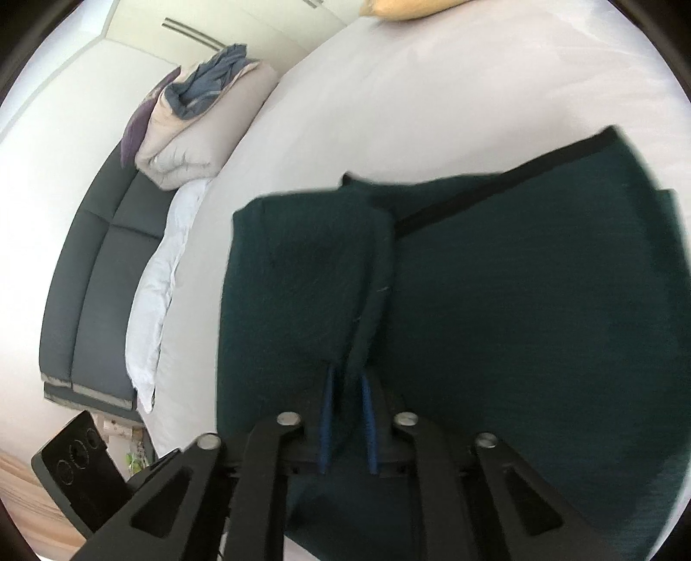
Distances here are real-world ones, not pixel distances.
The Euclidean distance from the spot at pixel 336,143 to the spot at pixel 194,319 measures 48.7 centimeters.
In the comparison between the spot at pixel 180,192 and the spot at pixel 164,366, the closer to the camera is the spot at pixel 164,366.
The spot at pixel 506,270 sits 12.4 centimeters from the camera.
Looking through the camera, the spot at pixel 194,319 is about 54.9 centimeters away.
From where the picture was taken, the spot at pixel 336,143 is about 32.1 centimeters away.
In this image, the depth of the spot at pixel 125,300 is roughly 98.2 centimeters.
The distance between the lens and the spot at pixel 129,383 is 92.5 centimeters.
